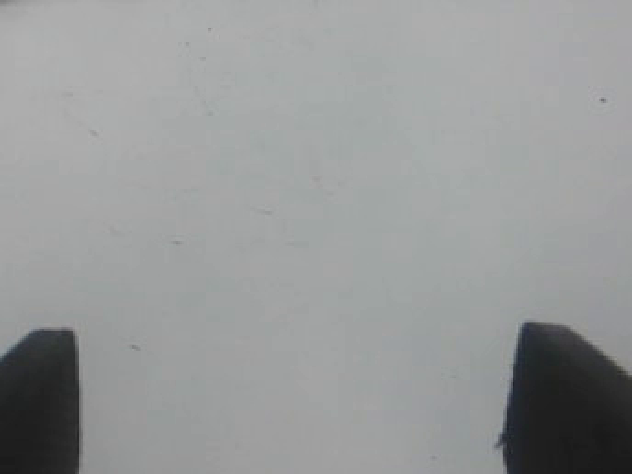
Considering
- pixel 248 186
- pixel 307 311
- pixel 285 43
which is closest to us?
pixel 307 311

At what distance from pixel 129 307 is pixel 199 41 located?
17.1 cm

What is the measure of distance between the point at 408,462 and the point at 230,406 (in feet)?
0.244

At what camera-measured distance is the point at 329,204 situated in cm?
44.1

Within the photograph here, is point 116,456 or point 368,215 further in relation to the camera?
point 368,215

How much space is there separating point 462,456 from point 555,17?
0.270 m

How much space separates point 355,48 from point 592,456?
1.393ft

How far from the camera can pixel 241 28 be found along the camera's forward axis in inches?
20.10

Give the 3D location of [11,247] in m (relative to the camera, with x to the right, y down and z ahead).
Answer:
(-0.141, 0.005, 0.426)

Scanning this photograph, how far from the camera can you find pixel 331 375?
39.0 centimetres

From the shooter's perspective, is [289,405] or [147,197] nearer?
[289,405]

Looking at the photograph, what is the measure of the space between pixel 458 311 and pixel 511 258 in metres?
0.039

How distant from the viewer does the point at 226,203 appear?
44.1cm

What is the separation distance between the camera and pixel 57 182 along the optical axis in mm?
447

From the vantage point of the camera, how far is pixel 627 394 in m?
0.100

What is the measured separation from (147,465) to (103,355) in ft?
0.173

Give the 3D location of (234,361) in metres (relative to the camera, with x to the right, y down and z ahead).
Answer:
(-0.035, 0.052, 0.394)

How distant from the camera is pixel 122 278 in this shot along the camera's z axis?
1.366ft

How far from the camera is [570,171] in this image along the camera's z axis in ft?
1.493

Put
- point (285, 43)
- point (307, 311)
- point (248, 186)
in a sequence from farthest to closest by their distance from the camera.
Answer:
point (285, 43) → point (248, 186) → point (307, 311)

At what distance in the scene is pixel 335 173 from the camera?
45.2 centimetres

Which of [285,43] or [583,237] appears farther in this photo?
[285,43]

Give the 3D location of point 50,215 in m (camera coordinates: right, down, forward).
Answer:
(-0.127, -0.010, 0.436)
